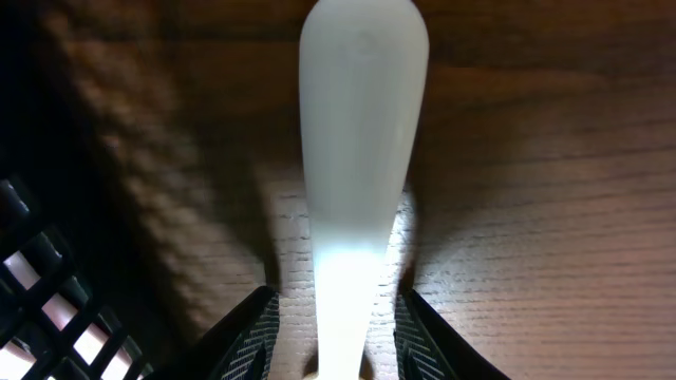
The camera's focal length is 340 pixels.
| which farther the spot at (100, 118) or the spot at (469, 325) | spot at (469, 325) |
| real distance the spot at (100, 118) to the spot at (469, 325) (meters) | 0.110 |
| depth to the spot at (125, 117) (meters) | 0.076 |
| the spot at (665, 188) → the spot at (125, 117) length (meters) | 0.118 |
